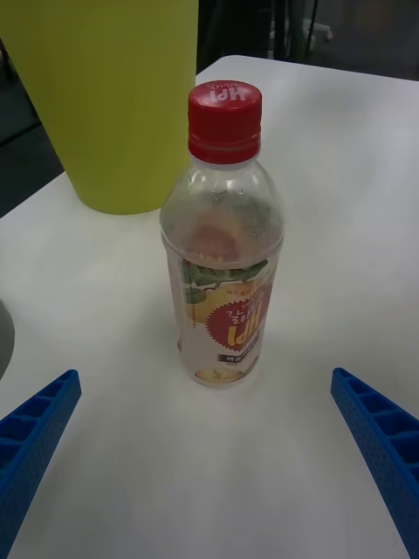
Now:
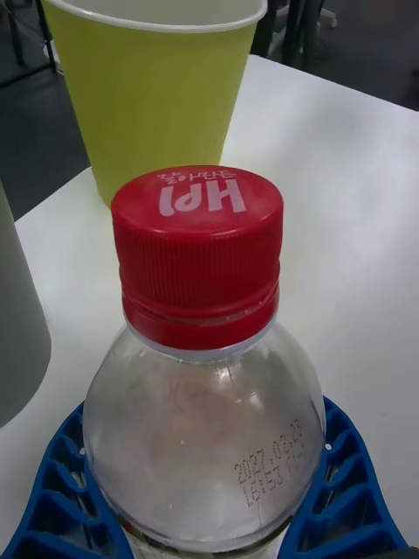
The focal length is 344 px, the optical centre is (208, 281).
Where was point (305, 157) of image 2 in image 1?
[293, 136]
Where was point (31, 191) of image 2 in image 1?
hidden
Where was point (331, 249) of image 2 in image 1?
[325, 219]
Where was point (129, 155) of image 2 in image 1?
[85, 138]
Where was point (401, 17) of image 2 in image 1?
[396, 19]
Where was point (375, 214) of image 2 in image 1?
[374, 180]
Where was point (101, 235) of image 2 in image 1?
[75, 232]
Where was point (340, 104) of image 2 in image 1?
[327, 85]
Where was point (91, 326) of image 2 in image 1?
[58, 320]
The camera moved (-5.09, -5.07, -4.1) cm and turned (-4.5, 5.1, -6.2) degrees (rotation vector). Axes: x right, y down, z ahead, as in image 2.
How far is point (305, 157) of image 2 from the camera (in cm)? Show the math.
Match in image 1: (293, 136)
Lens distortion: small
Corrected for the turn = (293, 136) rotated by (4.5, -5.1, 6.2) degrees = (280, 115)
Parallax in y = 115 - 157 = -42 px
Pixels from centre = 115 - 281 = -166 px
Depth = (focal length · move down - pixels from centre · move ahead) / parallax = (344 · (-5.07) - (-166) · (-4.1)) / (-42) = (-1744.08 - 680.6) / (-42) = -2424.68 / (-42) = 57.7 cm
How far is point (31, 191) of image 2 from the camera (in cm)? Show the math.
Match in image 1: hidden, so can't triangulate
Depth ≈ 158.8 cm
